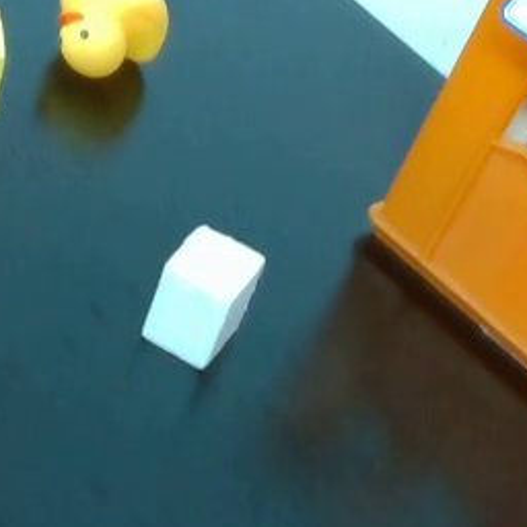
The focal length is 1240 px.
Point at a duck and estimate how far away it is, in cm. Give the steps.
Position in the image: (114, 11)
Edge pixels: (60, 20), (167, 20)
Span in pixels = 167 - 60 = 107 px
Actual span: about 5.0 cm
Distance from the camera = focal length * actual span / span in pixels = 1240 * 5.0 / 107 = 57.9 cm
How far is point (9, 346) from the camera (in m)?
0.425
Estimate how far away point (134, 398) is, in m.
0.431
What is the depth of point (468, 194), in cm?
51.5
